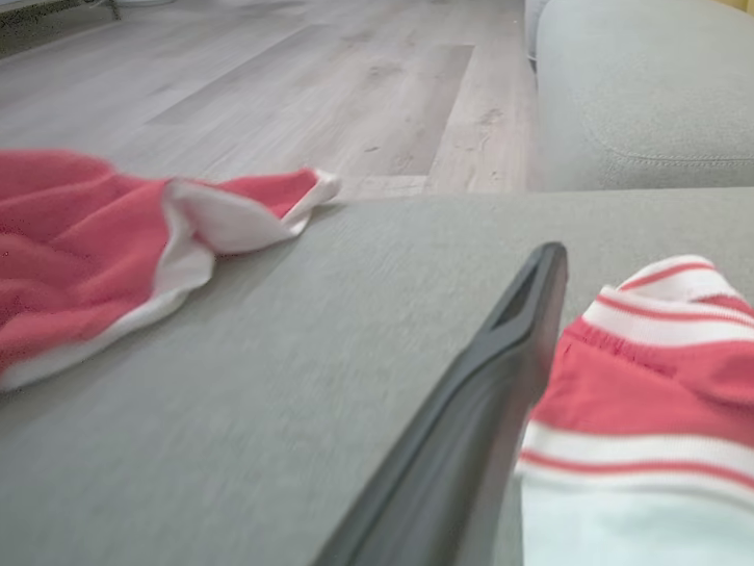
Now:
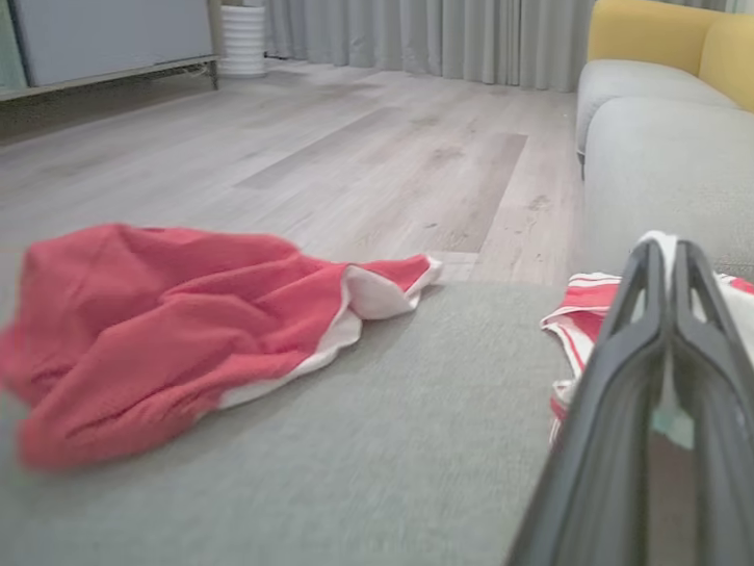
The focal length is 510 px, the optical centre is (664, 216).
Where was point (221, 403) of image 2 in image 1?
[6, 382]
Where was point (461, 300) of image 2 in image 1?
[363, 220]
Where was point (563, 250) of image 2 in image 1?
[521, 165]
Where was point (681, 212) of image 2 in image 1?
[641, 105]
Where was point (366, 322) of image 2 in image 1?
[223, 256]
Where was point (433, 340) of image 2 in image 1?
[317, 272]
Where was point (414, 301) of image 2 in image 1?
[298, 226]
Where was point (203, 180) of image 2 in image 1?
[110, 120]
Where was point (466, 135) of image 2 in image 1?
[405, 50]
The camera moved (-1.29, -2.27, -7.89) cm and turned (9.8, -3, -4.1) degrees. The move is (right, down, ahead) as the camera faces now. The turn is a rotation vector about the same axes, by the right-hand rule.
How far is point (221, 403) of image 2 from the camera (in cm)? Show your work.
In image 1: (6, 382)
Lens distortion: too large to triangulate
Depth: about 25.0 cm
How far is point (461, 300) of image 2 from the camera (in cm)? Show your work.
In image 1: (363, 220)
Lens distortion: small
Without the rotation = (363, 220) rotated by (-9.8, 3, 4.1) degrees = (392, 286)
Parallax in x = 392 - 461 = -69 px
Pixels from centre = 392 - 664 = -272 px
Depth = (focal length * move right - pixels from centre * move ahead) / parallax = (510 * (-1.29) - (-272) * (-7.89)) / (-69) = (-657.9 - 2146.08) / (-69) = -2803.98 / (-69) = 40.6 cm
